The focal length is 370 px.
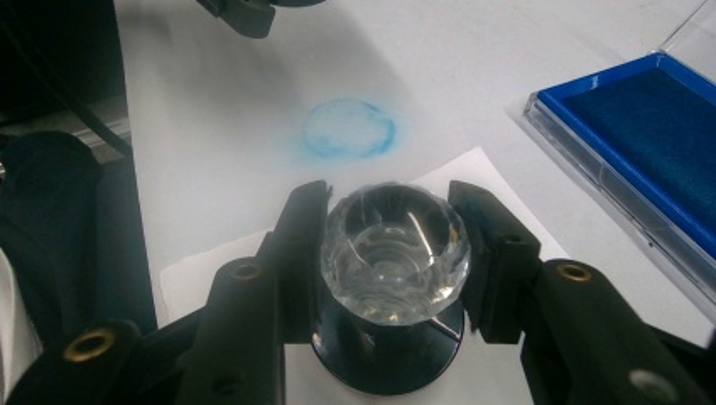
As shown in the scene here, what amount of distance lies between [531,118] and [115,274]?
223 mm

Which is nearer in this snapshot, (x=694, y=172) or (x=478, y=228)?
(x=478, y=228)

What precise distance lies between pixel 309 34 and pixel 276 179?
0.122 meters

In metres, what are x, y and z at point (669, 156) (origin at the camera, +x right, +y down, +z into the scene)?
(0.139, -0.021, 0.161)

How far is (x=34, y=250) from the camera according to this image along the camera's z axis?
18.6 centimetres

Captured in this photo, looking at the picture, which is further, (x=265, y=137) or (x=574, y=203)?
(x=265, y=137)

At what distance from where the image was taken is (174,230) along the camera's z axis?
159mm

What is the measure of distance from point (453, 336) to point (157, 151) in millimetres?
166

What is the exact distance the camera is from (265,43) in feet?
0.779

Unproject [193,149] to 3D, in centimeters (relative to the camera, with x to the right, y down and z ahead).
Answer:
(-8.3, -2.8, 18.6)

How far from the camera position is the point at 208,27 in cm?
24.8

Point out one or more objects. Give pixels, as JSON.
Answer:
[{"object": "stamp", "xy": [395, 252]}]

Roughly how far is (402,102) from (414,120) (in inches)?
0.61

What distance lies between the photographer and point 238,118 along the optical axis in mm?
197

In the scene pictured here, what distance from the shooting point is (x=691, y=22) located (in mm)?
245

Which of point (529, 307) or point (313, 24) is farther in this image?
point (313, 24)

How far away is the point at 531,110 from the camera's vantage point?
191mm

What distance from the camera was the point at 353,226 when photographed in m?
0.092
